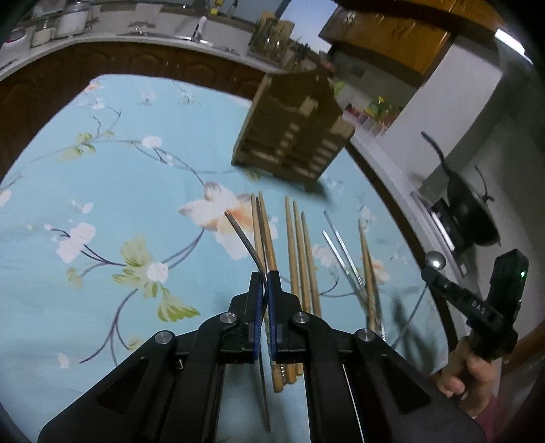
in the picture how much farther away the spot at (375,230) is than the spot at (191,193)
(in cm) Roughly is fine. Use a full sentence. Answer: The camera's distance to the spot at (375,230) is greater than its distance to the spot at (191,193) by 15cm.
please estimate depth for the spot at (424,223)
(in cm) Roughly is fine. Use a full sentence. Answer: From where the picture was taken, the spot at (424,223) is about 46cm away.
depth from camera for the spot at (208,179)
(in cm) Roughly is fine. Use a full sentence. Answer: The spot at (208,179) lies at roughly 26cm from the camera.
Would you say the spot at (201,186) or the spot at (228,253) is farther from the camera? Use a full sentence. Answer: As for the spot at (201,186) and the spot at (228,253), the farther away is the spot at (201,186).
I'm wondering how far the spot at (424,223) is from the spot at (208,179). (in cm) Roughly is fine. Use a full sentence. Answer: The distance of the spot at (208,179) from the spot at (424,223) is about 57cm.
